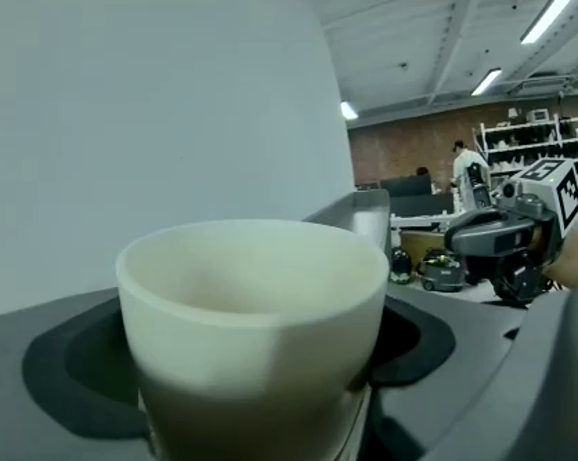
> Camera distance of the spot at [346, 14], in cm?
The depth is 134.4 centimeters.
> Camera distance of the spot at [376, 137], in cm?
The depth is 480.8 centimeters.
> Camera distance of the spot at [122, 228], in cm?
The depth is 13.7 centimeters.
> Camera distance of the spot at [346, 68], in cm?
The depth is 248.1 centimeters.
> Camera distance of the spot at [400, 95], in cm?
The depth is 378.4 centimeters.
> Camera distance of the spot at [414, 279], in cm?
The depth is 247.2 centimeters.
